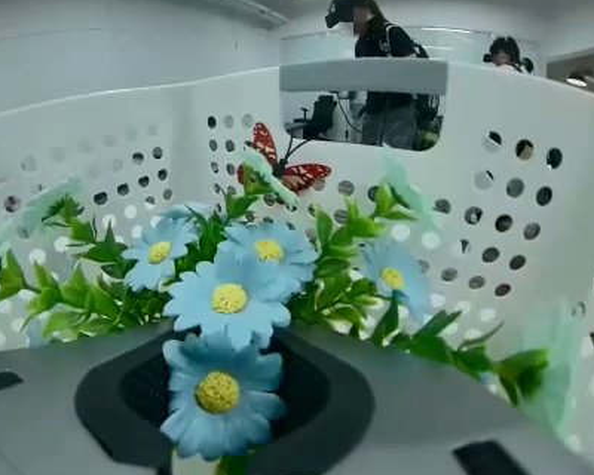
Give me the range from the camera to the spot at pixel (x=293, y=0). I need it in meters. 3.33 meters
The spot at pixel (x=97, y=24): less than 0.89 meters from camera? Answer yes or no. No
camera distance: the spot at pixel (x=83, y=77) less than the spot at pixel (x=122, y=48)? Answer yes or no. Yes
